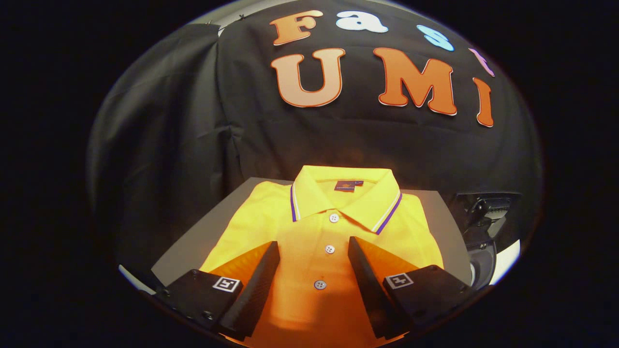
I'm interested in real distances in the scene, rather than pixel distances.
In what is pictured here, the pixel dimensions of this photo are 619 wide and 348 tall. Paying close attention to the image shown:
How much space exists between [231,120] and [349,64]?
0.613 m

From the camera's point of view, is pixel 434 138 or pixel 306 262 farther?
pixel 434 138

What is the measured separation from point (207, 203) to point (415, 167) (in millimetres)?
1010

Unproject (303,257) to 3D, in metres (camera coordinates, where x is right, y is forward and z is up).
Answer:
(-0.010, 0.137, -0.086)

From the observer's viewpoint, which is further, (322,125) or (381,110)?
(322,125)

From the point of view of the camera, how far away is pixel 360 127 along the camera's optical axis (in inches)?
23.68

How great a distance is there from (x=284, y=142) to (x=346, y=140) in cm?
29.7

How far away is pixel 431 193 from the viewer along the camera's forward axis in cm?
23.7

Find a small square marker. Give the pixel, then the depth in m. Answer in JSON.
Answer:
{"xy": [226, 284], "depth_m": 0.057}

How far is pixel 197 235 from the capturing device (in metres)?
0.178

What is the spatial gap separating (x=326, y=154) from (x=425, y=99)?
0.541 m

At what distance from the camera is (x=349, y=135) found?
2.075 feet

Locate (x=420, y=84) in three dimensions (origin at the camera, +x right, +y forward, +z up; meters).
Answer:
(0.431, 0.409, 0.444)

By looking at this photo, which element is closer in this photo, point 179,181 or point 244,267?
point 244,267

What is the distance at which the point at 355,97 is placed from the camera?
1.754 ft

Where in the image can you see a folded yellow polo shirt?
(333, 226)

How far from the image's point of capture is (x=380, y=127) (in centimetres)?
57.4

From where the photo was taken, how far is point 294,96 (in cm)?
59.5

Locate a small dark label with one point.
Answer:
(344, 186)

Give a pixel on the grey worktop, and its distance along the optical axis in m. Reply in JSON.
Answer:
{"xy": [194, 242], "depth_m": 0.164}

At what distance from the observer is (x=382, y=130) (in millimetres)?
577
